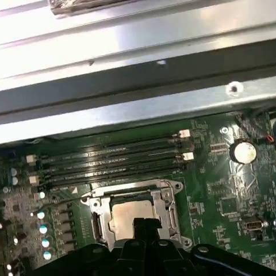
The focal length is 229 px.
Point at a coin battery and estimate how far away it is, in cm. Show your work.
Position in the image: (242, 151)
Endpoints: (230, 152), (256, 152)
Size in pixels = 256 - 230 = 26 px
Physical size ~ 2.4 cm
Distance from the camera = focal length * physical size / size in pixels = 229 * 2.4 / 26 = 21.1 cm
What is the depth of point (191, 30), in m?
0.246
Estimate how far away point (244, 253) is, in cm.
21.9
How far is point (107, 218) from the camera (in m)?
0.224
